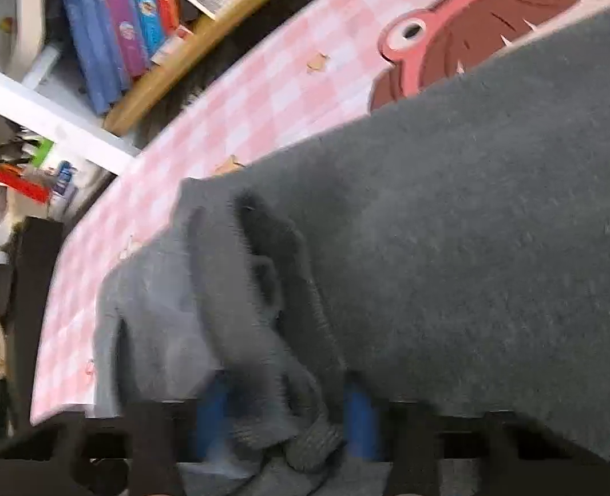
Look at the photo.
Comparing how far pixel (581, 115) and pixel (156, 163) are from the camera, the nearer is pixel (581, 115).
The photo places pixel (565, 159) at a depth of 5.1 in.
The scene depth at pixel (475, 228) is 5.7 in.
